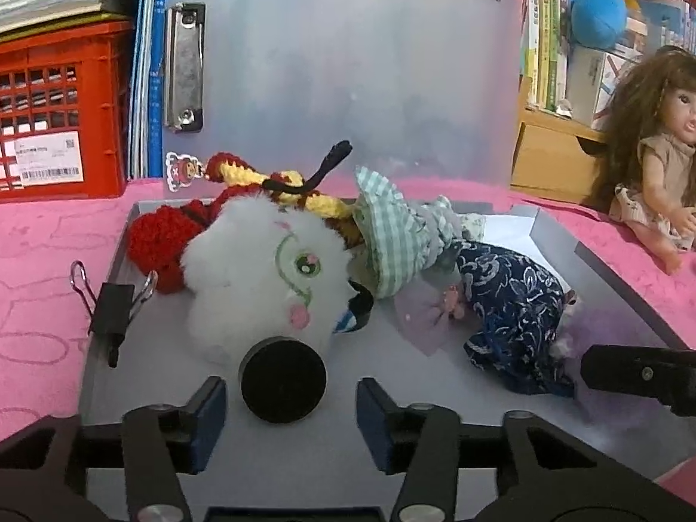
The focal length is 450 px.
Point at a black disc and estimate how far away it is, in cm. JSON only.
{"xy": [281, 375], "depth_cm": 16.6}
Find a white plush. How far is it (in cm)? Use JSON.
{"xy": [237, 265], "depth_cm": 19.2}
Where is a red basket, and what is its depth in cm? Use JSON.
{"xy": [64, 82], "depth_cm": 28.6}
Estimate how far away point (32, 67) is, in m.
0.27
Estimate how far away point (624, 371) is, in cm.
13.3
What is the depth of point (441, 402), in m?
0.19
